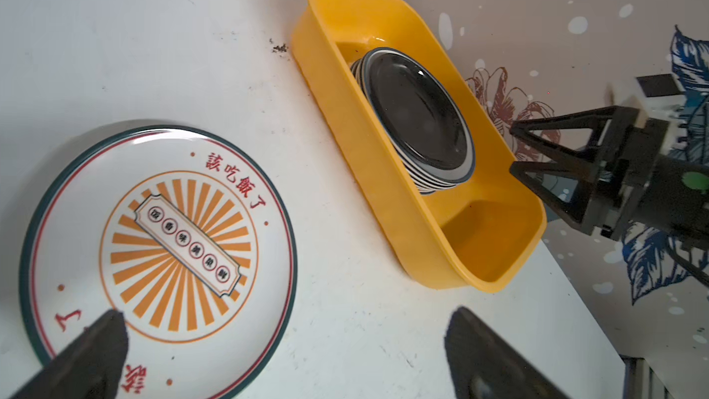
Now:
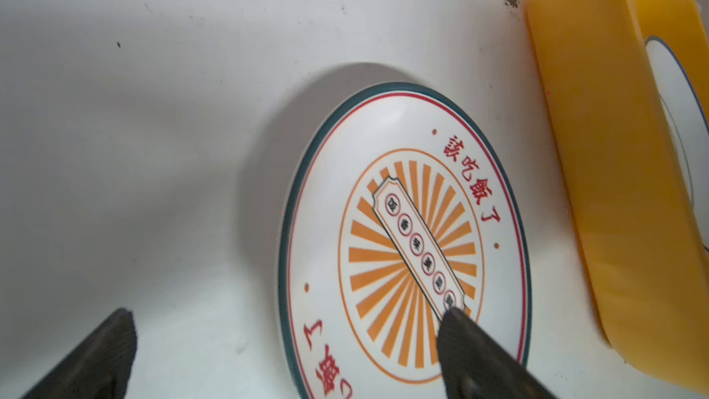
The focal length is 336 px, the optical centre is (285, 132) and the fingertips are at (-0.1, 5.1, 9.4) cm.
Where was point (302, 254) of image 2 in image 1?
[51, 264]
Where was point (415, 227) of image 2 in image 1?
[180, 226]
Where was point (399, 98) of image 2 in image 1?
[149, 137]
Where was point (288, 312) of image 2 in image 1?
[32, 308]
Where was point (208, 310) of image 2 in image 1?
out of view
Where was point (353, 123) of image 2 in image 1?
[102, 163]
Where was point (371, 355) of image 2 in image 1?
[137, 328]
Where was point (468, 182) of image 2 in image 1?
[234, 183]
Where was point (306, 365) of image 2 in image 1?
[55, 343]
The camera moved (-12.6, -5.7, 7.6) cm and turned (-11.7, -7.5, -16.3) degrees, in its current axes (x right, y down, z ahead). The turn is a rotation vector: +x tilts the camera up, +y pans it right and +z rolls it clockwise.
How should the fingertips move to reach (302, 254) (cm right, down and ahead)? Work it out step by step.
In image 1: (51, 264)
Lens distortion: small
Without the rotation = (51, 264) rotated by (11.7, 7.5, 16.3) degrees = (103, 128)
Shift in x = 103 - 302 = -199 px
Pixels from centre = 103 - 285 = -182 px
Depth = (focal length · move right - pixels from centre · move ahead) / shift = (336 · (-12.6) - (-182) · 7.6) / (-199) = (-4233.6 - (-1383.2)) / (-199) = -2850.4 / (-199) = 14.3 cm
Right of the camera ≈ 0.7 cm
Down from the camera ≈ 4.8 cm
From the fingertips = (right, down, depth) - fingertips = (0.7, 4.8, 14.3) - (-0.1, 5.1, 9.4) = (0.8, -0.3, 4.9) cm
Between the fingers? no
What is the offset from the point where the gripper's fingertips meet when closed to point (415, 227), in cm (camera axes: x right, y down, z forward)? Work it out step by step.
In image 1: (180, 226)
Lens distortion: small
Without the rotation = (180, 226) rotated by (11.7, 7.5, 16.3) degrees = (217, 129)
Shift in x = 217 - 415 = -198 px
Pixels from centre = 217 - 285 = -68 px
Depth = (focal length · move right - pixels from centre · move ahead) / shift = (336 · (-12.6) - (-68) · 7.6) / (-198) = (-4233.6 - (-516.8)) / (-198) = -3716.8 / (-198) = 18.8 cm
Right of the camera ≈ 7.3 cm
Down from the camera ≈ 5.0 cm
From the fingertips = (right, down, depth) - fingertips = (7.3, 5.0, 18.8) - (-0.1, 5.1, 9.4) = (7.4, -0.1, 9.4) cm
Between the fingers? no
